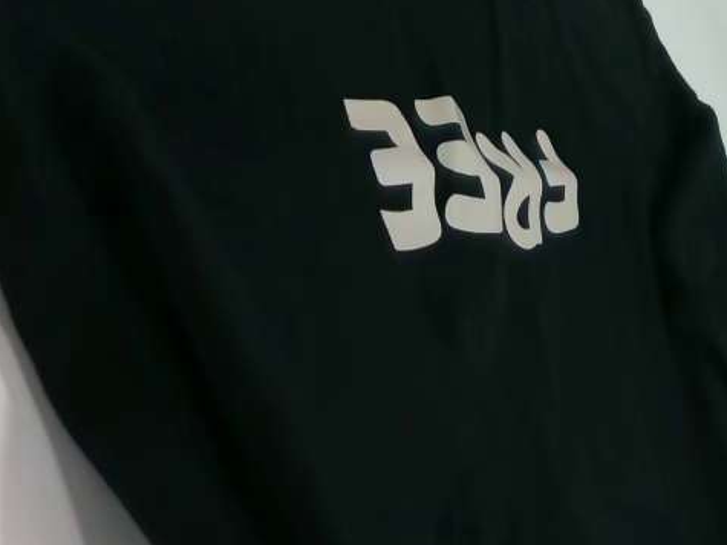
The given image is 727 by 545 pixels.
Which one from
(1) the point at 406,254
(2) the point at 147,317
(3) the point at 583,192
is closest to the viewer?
(2) the point at 147,317

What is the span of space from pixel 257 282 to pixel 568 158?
8.79 inches

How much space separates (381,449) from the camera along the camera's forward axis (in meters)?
0.252

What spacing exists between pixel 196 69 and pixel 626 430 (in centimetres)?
22.9

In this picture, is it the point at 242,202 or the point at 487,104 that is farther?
the point at 487,104

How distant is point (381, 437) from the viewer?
254 millimetres

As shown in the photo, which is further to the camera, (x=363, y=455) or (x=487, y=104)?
(x=487, y=104)

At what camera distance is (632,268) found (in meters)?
0.432

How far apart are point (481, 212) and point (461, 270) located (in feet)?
0.105

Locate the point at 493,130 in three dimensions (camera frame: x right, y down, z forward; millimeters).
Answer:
(52, -56, 370)

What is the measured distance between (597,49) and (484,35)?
115 mm

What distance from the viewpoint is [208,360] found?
0.208 metres

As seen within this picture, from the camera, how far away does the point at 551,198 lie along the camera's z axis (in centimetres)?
38.9

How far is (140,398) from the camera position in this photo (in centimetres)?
20.2

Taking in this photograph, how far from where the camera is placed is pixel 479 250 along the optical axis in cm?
33.1

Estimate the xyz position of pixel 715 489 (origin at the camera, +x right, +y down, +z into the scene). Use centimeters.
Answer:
(16.0, 9.8, 41.8)

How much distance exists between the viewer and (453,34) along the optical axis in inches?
14.56

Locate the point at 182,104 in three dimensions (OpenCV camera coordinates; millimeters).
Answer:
(-45, -42, 239)

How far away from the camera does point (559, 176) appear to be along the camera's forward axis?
40.2cm

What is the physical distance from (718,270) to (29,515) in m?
0.392

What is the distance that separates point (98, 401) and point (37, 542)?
30mm

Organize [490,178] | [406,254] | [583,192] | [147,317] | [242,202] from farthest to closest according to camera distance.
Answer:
[583,192] > [490,178] > [406,254] > [242,202] > [147,317]
